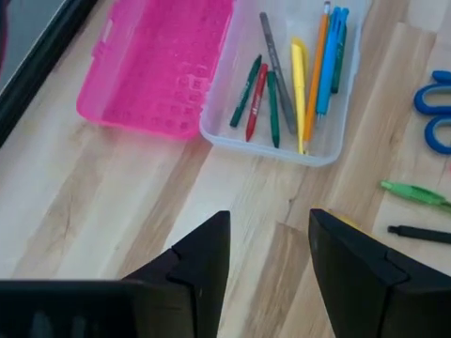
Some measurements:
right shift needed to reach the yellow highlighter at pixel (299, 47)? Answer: yes
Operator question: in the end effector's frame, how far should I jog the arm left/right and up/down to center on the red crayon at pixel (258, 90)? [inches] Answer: right 0.2 in, then up 1.0 in
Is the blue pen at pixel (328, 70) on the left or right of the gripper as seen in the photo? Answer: right
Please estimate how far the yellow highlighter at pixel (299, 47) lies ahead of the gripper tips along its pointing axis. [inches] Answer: 10.1 in
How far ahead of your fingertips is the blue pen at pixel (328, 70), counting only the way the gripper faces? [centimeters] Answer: 23.6 cm
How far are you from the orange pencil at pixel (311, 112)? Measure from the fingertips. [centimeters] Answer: 21.8 cm
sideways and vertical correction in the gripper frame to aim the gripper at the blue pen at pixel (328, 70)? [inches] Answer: right 3.0 in, then up 1.8 in
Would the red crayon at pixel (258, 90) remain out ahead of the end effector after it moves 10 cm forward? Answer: yes
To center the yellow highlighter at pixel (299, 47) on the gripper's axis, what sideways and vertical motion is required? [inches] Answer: right 1.9 in, then up 2.8 in
